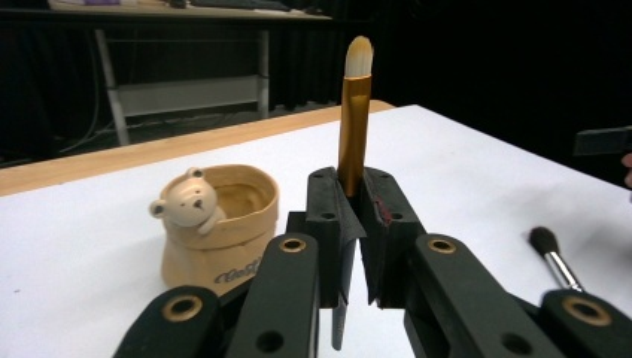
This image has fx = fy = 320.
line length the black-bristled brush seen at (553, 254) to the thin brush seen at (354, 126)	300mm
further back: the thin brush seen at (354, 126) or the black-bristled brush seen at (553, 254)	the black-bristled brush
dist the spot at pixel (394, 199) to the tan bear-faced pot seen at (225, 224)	131mm
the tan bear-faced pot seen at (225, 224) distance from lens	193mm
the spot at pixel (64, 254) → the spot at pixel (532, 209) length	472mm
